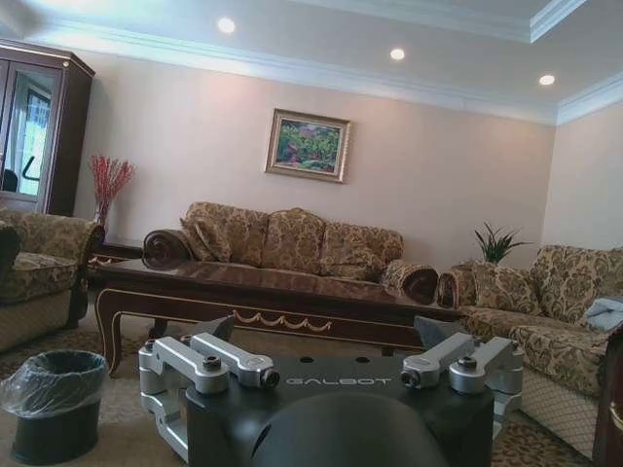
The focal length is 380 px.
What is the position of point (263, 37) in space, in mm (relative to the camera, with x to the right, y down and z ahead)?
(-388, -1828, 3479)

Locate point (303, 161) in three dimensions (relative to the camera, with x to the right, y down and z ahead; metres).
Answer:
(-0.025, -0.759, 3.852)

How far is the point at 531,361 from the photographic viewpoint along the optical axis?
1.791m

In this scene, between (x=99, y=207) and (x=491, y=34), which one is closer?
(x=491, y=34)

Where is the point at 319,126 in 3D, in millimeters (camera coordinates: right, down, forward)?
(143, -1106, 3854)

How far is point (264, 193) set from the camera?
3.831m

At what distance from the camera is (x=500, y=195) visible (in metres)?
3.987

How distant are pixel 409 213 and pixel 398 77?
1.399 meters

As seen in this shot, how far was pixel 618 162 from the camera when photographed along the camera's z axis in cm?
322.0

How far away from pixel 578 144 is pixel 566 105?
503mm

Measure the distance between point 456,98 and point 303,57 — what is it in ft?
5.388

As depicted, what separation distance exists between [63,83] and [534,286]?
13.535ft

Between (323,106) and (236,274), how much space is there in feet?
7.973

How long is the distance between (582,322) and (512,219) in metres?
1.963

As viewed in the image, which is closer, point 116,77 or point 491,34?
point 491,34

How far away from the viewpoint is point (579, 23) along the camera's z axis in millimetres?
2678

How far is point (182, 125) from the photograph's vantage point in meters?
3.779

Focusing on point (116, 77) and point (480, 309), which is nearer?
point (480, 309)

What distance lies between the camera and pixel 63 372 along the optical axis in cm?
125.8

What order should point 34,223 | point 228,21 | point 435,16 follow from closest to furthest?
point 34,223 < point 435,16 < point 228,21

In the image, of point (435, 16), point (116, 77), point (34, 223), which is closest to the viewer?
point (34, 223)

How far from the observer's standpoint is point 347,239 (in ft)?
11.511

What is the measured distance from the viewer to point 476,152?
3.976m
